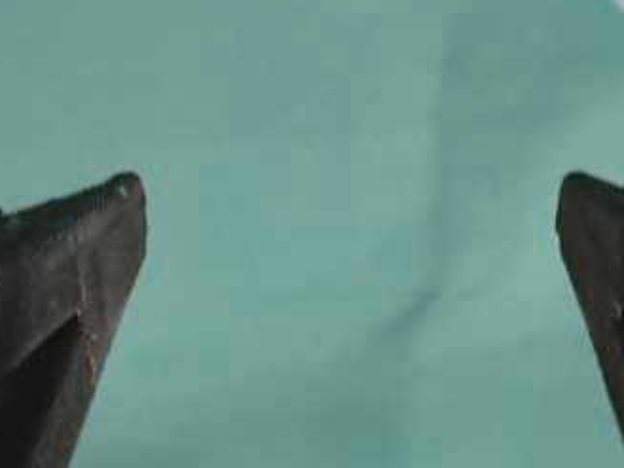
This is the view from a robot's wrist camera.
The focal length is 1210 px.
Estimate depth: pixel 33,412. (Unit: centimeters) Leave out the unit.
13.9
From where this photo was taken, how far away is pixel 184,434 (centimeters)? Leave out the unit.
49.4
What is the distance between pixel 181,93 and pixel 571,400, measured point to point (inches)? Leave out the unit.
8.7
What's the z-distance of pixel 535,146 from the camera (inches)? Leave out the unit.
17.8
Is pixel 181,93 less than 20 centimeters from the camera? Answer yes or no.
No
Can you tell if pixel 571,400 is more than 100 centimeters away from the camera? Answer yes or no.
No
